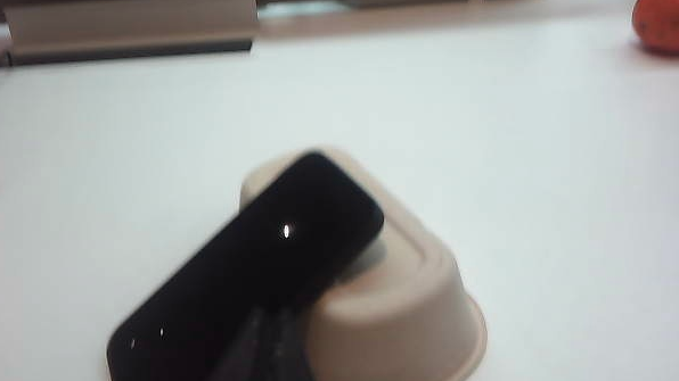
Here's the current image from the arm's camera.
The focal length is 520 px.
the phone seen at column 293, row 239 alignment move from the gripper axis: left by 0.3 inches, then down by 4.5 inches
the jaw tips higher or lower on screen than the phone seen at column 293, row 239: lower
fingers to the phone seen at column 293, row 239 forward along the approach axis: 5.6 inches
